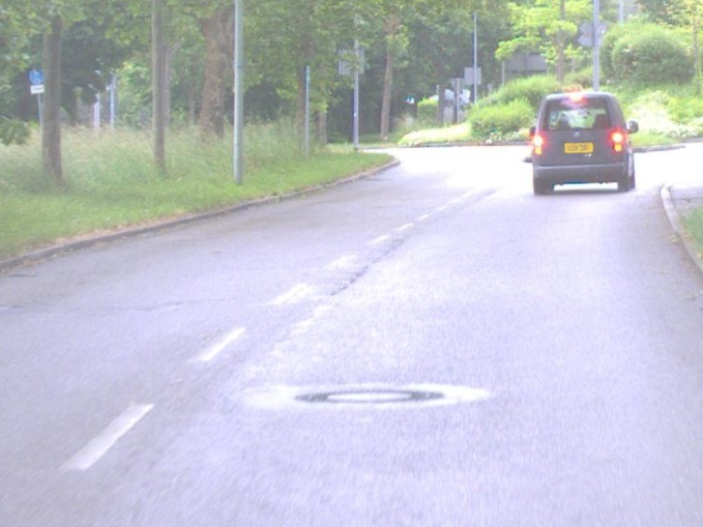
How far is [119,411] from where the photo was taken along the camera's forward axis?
17.0 meters

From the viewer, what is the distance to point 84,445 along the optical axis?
1525 centimetres

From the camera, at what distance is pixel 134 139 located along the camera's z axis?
65.7 meters

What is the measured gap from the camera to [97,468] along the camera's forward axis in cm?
1410

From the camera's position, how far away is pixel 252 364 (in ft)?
63.5
